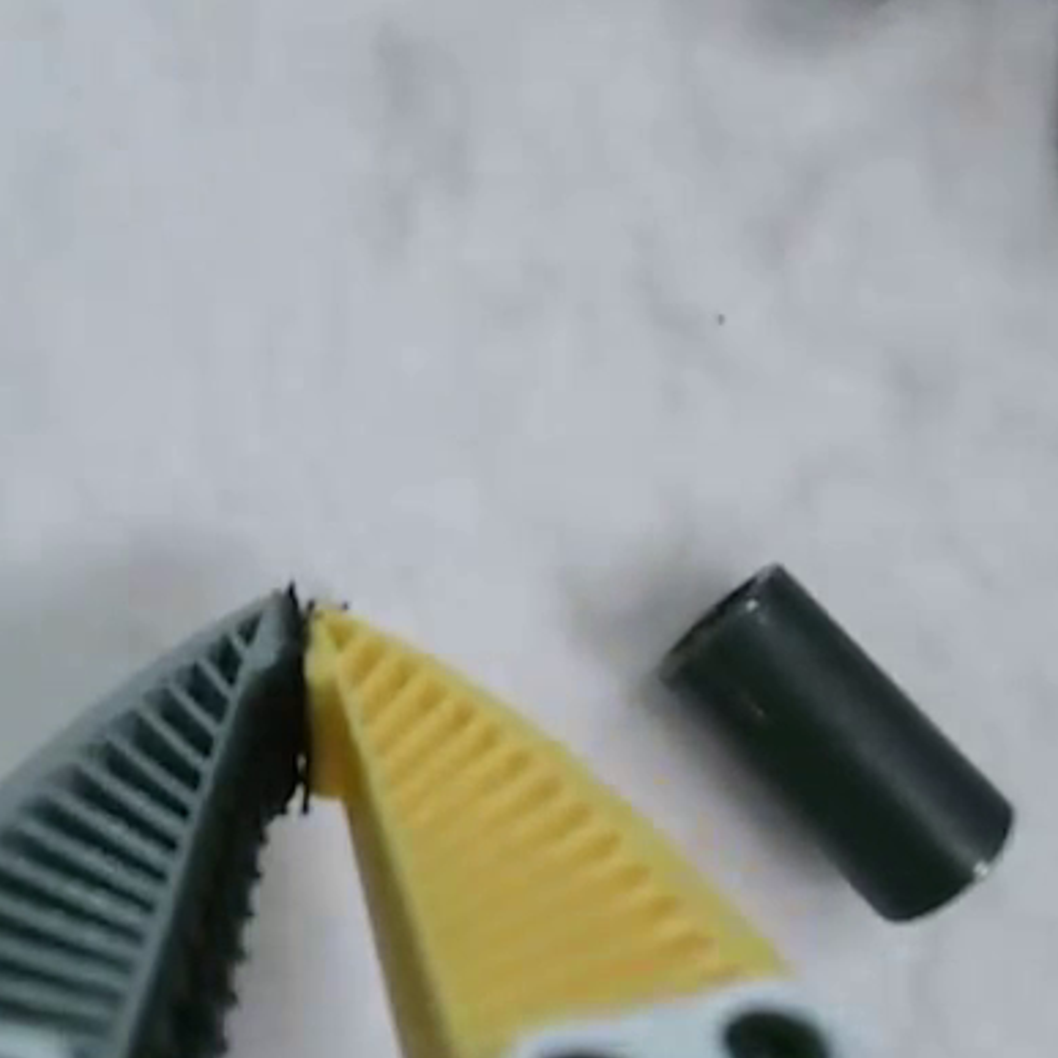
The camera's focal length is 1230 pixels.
Prompt: Estimate the distance from the camera to the single sleeve. Round it. Reply in plain English.
Response: The distance between the camera and the single sleeve comes out to 12 centimeters.

